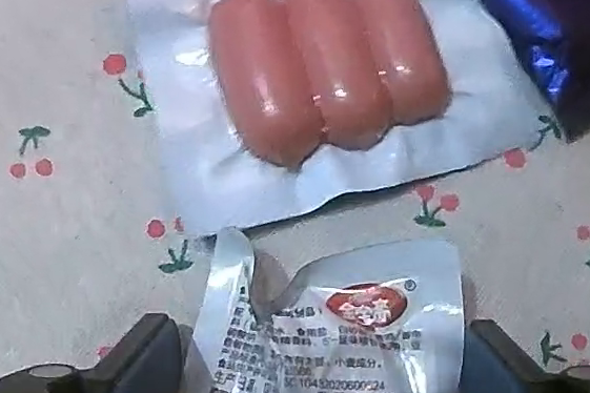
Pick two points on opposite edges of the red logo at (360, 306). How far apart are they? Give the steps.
Actual size: about 1.6 cm
Endpoints: (326, 306), (406, 306)
Size in pixels = 406 - 326 = 80 px
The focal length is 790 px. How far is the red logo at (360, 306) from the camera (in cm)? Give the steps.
Distance = focal length * actual size / size in pixels = 790 * 1.6 / 80 = 15.8 cm
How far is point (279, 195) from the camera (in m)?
0.176
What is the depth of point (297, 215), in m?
0.176
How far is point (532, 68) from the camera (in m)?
0.192
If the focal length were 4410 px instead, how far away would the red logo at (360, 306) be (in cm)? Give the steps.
Distance = focal length * actual size / size in pixels = 4410 * 1.6 / 80 = 88.2 cm
